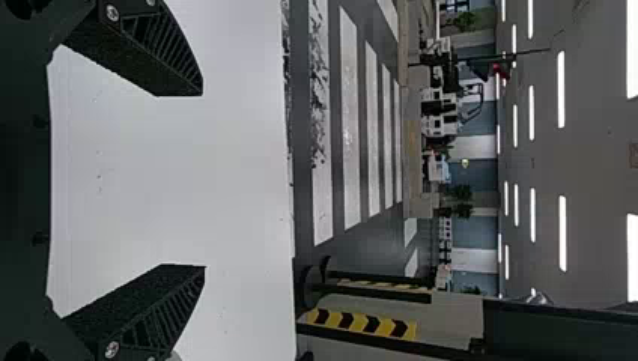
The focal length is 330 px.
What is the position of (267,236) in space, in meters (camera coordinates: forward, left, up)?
(0.604, 0.105, -0.107)

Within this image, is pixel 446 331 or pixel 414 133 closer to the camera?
pixel 446 331

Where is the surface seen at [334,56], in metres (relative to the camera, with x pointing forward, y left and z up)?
(3.089, -0.100, 1.163)

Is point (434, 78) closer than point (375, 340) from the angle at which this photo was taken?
No

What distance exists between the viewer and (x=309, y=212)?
252.9cm

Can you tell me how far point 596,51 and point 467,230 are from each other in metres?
10.33

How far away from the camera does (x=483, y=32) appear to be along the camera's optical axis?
1317.3 cm

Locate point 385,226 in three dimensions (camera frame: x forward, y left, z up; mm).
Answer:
(5028, -949, -728)

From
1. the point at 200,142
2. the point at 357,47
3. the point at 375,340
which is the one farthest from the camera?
the point at 357,47

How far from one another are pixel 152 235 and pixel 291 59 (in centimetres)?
210.6

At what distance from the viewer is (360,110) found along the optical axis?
3.85 m

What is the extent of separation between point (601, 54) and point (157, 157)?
528.9 cm

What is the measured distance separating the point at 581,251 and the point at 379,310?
3.93 m

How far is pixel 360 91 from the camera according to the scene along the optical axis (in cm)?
386.1

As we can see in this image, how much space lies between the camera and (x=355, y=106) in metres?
3.68

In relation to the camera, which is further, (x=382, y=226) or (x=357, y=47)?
(x=382, y=226)

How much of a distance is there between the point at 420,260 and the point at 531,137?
4.14 metres

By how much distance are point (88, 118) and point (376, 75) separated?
15.153 ft

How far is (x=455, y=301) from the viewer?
2576 mm

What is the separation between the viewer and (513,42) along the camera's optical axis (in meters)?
9.30

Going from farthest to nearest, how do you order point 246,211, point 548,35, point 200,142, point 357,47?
1. point 548,35
2. point 357,47
3. point 246,211
4. point 200,142

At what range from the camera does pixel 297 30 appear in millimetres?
2370

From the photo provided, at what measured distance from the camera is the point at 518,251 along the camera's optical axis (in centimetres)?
928.6
